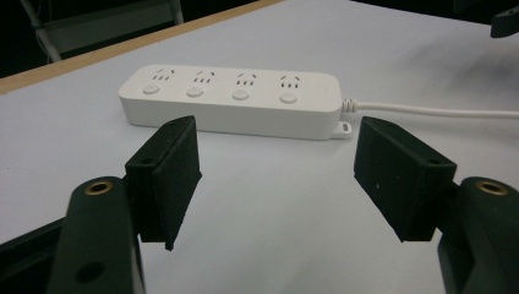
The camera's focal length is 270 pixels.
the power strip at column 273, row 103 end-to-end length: 19.5 cm
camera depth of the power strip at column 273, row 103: 22.5 cm
